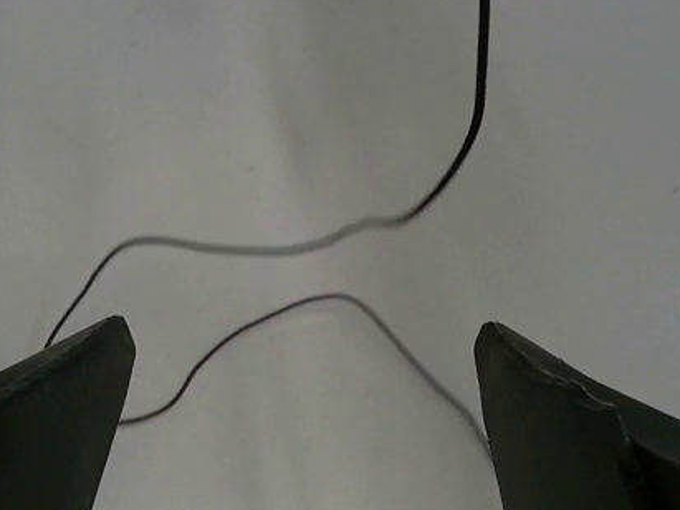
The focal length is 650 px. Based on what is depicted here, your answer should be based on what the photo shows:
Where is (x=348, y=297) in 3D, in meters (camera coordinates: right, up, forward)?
(0.005, -0.027, 0.418)

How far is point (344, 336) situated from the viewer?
0.404 meters

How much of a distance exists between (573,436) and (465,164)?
0.405m

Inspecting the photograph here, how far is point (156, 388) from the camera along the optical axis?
0.370 meters

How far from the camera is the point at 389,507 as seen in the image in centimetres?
35.8

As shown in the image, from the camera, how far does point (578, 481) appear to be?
9.5cm

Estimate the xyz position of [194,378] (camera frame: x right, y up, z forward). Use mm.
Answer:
(-85, -72, 376)

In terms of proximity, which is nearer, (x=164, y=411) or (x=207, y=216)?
(x=164, y=411)

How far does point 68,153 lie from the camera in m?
0.436

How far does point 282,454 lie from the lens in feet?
1.191

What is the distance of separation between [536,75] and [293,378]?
334 mm

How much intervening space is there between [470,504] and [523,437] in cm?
27.3

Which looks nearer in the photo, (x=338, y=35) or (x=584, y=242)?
(x=584, y=242)

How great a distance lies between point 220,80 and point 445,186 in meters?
0.186

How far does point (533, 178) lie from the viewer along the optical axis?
0.490m

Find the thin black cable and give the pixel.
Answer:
[480,42]

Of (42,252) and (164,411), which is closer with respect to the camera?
(164,411)

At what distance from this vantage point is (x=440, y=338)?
0.414m
